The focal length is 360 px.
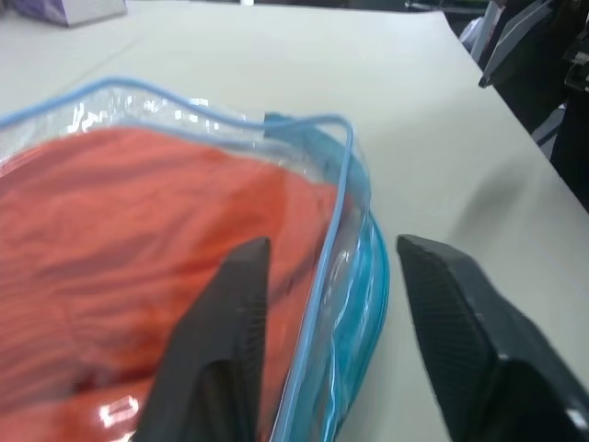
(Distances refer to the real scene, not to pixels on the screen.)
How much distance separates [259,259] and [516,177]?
0.799 ft

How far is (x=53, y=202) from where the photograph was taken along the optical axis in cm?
18.2

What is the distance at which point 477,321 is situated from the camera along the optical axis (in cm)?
6.2

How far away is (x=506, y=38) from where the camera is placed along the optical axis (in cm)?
19.0

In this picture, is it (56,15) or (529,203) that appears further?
(56,15)

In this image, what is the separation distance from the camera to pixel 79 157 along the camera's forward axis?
0.205 meters

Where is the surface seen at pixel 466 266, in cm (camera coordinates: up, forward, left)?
(-0.9, 7.4, -3.5)

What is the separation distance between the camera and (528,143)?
296 mm

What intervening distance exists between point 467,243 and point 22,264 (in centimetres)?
22.1

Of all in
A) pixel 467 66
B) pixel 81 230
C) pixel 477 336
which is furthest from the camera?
pixel 467 66

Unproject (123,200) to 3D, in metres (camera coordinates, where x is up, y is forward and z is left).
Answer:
(0.012, 0.190, 0.089)

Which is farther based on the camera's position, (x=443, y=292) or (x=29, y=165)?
(x=29, y=165)

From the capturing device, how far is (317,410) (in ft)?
0.334

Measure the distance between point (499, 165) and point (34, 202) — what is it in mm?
298

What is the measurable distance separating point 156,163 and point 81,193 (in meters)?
0.043

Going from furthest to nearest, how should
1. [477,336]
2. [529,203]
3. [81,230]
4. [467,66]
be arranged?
[467,66] > [529,203] > [81,230] > [477,336]

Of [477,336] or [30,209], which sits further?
[30,209]

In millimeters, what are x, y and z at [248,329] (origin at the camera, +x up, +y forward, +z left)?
(-19, 65, 8)

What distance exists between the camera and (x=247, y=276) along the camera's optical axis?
0.242ft

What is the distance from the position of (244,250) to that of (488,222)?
181 mm

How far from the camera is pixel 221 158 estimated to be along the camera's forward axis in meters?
0.223

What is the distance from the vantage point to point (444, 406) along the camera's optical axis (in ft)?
0.233
